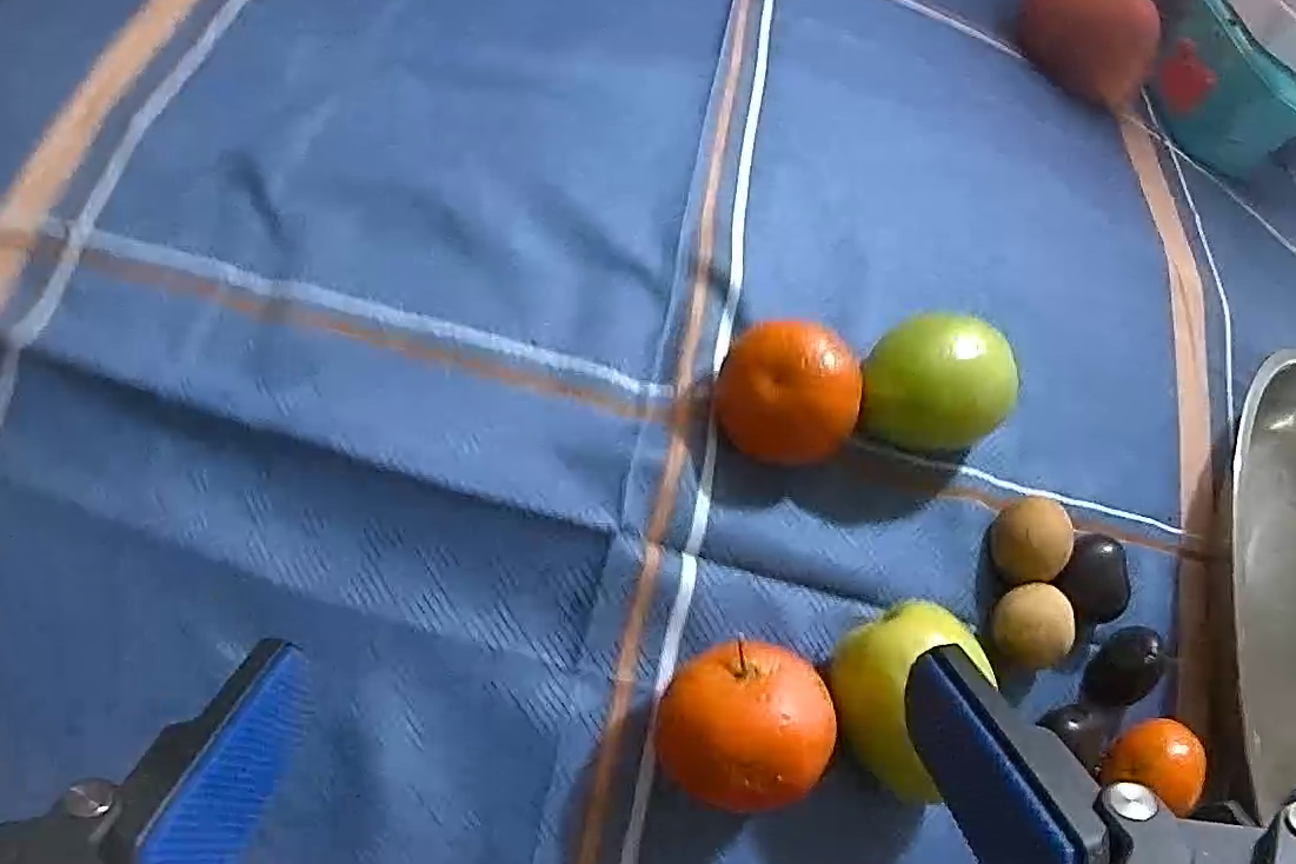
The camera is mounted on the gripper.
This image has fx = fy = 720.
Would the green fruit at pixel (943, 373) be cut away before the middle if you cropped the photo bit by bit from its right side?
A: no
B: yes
B
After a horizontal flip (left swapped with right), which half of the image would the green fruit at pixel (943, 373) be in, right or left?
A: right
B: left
B
